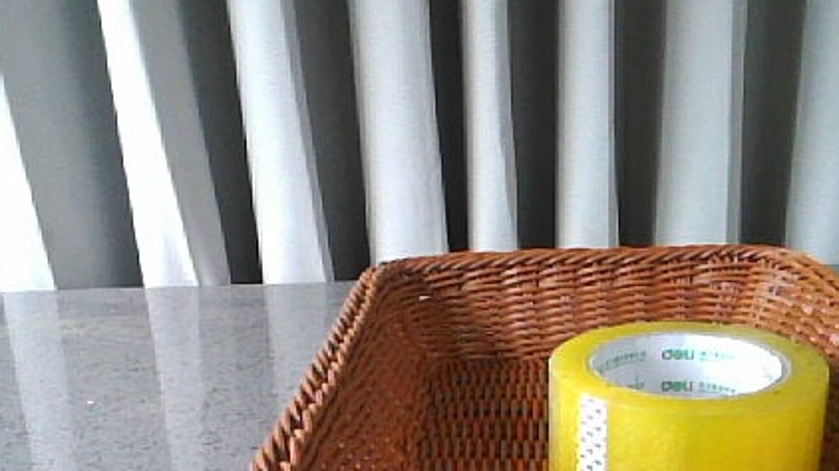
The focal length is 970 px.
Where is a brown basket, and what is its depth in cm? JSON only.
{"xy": [402, 464], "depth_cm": 41.4}
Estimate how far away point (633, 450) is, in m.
0.35
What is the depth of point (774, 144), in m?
0.77
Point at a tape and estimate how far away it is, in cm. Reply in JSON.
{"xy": [684, 424], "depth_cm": 34.5}
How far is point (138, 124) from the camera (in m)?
0.74
